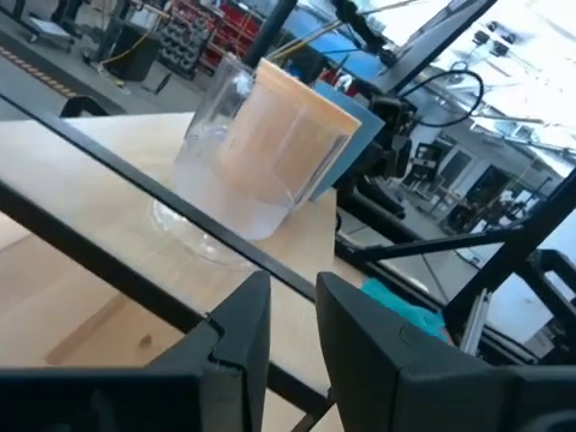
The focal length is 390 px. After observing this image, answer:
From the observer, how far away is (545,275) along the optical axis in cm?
80.1

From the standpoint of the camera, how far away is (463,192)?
397.6 cm

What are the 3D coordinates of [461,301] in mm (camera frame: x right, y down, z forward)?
(336, 167, 778)

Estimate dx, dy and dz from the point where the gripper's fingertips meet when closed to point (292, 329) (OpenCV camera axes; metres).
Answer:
(0.000, 0.030, 0.064)

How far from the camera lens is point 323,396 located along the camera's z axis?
0.497 feet

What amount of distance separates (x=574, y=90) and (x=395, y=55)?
332.4cm

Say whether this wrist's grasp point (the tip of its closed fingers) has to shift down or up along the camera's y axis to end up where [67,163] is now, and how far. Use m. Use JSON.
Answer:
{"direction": "up", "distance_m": 0.045}

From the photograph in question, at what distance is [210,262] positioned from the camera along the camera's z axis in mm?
184

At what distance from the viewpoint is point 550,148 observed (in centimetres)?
372.2

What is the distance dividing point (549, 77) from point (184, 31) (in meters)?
3.296

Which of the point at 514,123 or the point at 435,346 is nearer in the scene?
the point at 435,346

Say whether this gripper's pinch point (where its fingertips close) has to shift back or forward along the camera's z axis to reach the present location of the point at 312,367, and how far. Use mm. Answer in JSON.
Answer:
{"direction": "forward", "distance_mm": 51}

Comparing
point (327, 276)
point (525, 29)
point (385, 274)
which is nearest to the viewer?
point (327, 276)

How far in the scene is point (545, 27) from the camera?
346.2 cm

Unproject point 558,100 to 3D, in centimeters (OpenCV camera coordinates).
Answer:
(238.3, -102.3, 360.1)

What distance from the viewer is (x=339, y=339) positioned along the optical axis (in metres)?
0.082

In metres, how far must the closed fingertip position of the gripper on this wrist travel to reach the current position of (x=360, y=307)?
0.031

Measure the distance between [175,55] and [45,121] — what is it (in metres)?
3.935

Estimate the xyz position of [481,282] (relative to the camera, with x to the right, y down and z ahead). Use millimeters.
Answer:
(375, 130, 780)

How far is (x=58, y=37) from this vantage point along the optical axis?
2908mm

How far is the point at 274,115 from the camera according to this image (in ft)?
0.677

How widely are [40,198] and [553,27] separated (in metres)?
4.321

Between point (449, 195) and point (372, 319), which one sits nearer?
point (372, 319)

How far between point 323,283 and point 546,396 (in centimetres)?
6.1

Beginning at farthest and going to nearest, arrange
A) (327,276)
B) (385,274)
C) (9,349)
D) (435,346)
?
(385,274), (9,349), (327,276), (435,346)

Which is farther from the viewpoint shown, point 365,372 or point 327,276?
point 327,276

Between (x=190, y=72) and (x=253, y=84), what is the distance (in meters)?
3.882
